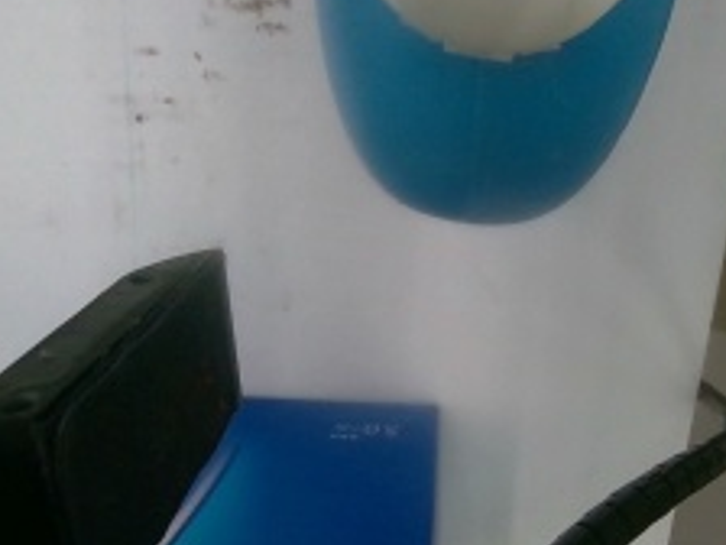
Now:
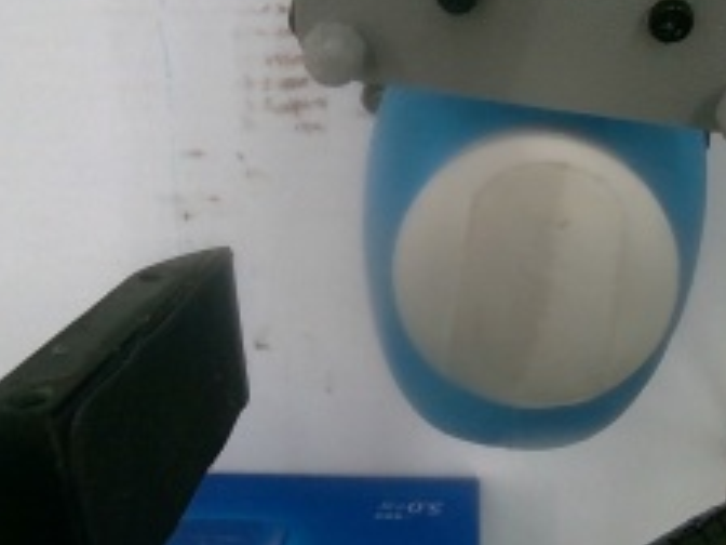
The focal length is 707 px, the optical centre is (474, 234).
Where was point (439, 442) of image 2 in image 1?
[401, 363]
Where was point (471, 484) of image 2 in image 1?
[430, 412]
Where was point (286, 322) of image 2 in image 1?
[243, 236]
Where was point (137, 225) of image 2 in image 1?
[86, 126]
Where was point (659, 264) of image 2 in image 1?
moved
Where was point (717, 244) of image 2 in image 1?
[692, 169]
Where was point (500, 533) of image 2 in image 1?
[459, 463]
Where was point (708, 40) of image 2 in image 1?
moved
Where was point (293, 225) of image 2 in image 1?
[252, 132]
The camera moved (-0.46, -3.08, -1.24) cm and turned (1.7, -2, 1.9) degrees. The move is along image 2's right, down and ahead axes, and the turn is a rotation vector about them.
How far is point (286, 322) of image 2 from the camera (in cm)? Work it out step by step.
Match in image 1: (243, 236)
Lens distortion: small
With the camera's turn undone = (243, 236) rotated by (-1.7, 2, -1.9) degrees = (270, 264)
Disparity in y = 264 - 322 = -58 px
Pixels from centre = 264 - 234 = 30 px
Depth = (focal length * move down - pixels from centre * move ahead) / disparity = (707 * (-3.08) - 30 * (-1.24)) / (-58) = (-2177.56 - (-37.2)) / (-58) = -2140.36 / (-58) = 36.9 cm
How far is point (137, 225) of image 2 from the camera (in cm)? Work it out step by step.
Match in image 1: (86, 126)
Lens distortion: small
With the camera's turn undone = (86, 126) rotated by (-1.7, 2, -1.9) degrees = (116, 161)
Disparity in y = 161 - 225 = -64 px
Pixels from centre = 161 - 234 = -73 px
Depth = (focal length * move down - pixels from centre * move ahead) / disparity = (707 * (-3.08) - (-73) * (-1.24)) / (-64) = (-2177.56 - 90.52) / (-64) = -2268.08 / (-64) = 35.4 cm
